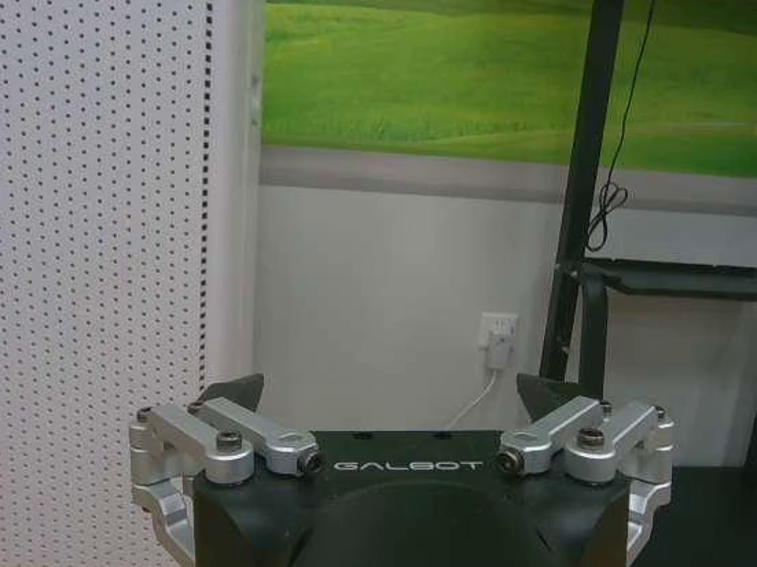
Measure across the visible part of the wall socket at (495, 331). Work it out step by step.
True size ≈ 8.1 cm
Edges: (480, 331), (515, 331)
Size in the image = 515 − 480 = 35 px
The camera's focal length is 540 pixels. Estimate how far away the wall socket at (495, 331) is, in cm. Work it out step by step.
Distance from the camera = focal length × true size / size in the image = 540 × 8.1 / 35 = 125.0 cm
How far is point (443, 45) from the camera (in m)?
1.12
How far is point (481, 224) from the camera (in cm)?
119.8
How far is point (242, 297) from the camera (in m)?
0.82
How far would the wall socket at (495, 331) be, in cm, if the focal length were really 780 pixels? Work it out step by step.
Distance from the camera = focal length × true size / size in the image = 780 × 8.1 / 35 = 180.5 cm
